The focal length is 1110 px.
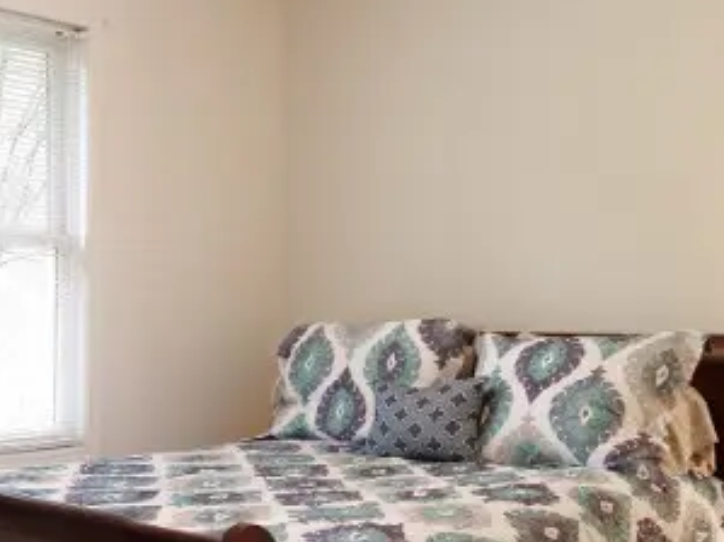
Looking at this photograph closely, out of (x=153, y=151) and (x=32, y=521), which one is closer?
(x=32, y=521)

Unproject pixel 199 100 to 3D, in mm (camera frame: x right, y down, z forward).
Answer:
(-598, -621, 4107)

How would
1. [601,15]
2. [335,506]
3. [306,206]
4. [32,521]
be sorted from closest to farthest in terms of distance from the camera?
[32,521]
[335,506]
[601,15]
[306,206]

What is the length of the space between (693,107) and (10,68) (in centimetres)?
211

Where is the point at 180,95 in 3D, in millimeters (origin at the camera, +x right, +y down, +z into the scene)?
(-656, -627, 4030)

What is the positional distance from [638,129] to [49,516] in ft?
7.81

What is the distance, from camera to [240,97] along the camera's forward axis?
429cm

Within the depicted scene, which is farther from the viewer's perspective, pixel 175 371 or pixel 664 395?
pixel 175 371

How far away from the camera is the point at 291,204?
4430mm

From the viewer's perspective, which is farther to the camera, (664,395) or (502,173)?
(502,173)

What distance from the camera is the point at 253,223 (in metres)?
4.31

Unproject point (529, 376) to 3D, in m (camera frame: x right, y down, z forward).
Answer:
(0.46, 0.29, 3.08)

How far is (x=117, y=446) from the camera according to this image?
3727 millimetres

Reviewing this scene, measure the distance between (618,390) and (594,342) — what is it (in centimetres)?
23

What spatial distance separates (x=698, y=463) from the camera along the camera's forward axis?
2.98 metres

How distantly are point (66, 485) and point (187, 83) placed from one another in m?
1.97

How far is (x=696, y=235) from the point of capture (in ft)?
11.1

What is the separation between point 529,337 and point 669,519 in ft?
2.74

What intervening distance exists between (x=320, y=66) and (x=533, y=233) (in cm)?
118

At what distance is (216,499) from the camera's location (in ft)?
7.70

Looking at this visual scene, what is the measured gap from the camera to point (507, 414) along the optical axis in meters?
3.03

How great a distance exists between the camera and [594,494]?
8.06 feet

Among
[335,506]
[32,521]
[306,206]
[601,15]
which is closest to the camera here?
[32,521]
